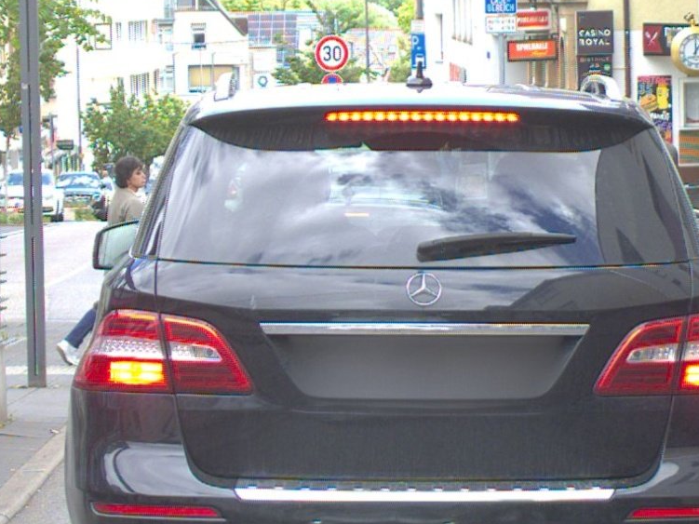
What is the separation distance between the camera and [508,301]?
8057 millimetres

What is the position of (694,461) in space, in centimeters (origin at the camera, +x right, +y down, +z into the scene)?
(88, 50, 813)

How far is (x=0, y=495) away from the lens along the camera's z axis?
568 inches

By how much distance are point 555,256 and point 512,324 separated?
0.71 feet

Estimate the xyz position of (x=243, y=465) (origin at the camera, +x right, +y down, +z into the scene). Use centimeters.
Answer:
(-27, 51, 806)

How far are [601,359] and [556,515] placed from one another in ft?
1.33

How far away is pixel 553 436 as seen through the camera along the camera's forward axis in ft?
26.4

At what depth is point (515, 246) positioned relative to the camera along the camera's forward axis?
8129 millimetres

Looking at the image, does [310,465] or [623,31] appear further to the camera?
[623,31]

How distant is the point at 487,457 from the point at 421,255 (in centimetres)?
56

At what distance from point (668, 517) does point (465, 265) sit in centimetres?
80

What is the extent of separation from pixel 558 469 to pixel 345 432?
1.94 feet

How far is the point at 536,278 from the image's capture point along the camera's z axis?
8146 millimetres

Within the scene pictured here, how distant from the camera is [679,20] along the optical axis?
58.9 m

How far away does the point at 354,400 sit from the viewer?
26.7 ft

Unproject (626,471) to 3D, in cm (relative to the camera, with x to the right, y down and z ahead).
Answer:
(70, 52, 806)

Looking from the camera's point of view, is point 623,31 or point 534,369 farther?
point 623,31

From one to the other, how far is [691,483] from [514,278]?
68 centimetres

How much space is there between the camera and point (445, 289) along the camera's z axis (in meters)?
8.05

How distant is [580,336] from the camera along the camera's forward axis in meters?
8.05

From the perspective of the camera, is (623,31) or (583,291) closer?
(583,291)
